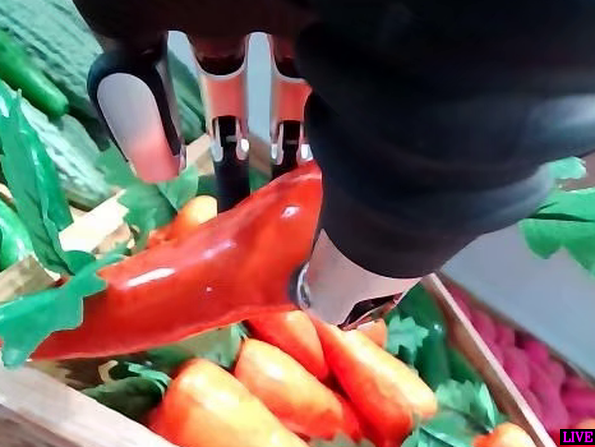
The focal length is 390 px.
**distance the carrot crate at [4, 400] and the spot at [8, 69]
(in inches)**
12.7

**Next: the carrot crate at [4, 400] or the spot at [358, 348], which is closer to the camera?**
carrot crate at [4, 400]

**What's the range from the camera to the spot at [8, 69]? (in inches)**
13.0

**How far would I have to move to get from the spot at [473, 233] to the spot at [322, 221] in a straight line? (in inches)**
1.1

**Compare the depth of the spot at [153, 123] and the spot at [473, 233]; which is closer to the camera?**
spot at [473, 233]

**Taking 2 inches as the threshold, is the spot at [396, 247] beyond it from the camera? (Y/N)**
Y

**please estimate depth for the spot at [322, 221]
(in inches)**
3.3

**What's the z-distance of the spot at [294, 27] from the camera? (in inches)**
2.9

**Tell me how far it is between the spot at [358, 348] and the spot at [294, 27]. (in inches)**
9.0

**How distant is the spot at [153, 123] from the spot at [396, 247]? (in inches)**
3.1

